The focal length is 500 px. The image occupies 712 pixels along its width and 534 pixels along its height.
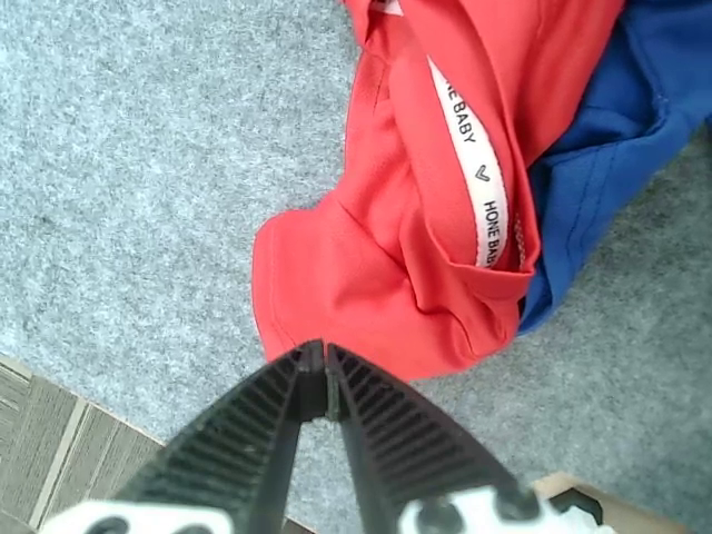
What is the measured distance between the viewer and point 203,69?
0.731 feet

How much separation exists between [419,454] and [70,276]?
0.224 meters

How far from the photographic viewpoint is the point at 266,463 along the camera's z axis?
0.086m

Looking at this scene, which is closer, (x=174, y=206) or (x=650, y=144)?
(x=650, y=144)

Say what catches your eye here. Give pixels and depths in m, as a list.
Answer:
- crumpled red shirt [423, 223]: 0.164 m
- blue shirt [602, 146]: 0.161 m
- floor [35, 444]: 1.067 m

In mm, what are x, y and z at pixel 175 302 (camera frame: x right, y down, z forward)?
(-86, 16, 244)

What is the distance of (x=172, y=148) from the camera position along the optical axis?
231mm

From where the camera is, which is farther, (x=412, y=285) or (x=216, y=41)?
(x=216, y=41)

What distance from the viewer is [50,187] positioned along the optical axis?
9.63 inches

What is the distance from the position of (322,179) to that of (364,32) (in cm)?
6.2

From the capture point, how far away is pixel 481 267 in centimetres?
15.1

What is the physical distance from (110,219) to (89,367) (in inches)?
3.05

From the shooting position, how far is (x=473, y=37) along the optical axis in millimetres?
133

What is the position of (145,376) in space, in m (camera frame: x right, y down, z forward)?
(-0.104, 0.054, 0.253)

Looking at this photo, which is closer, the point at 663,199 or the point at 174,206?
the point at 663,199

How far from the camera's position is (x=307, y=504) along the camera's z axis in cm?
24.8

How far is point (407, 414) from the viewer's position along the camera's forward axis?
100mm

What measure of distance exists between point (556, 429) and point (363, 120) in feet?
0.512
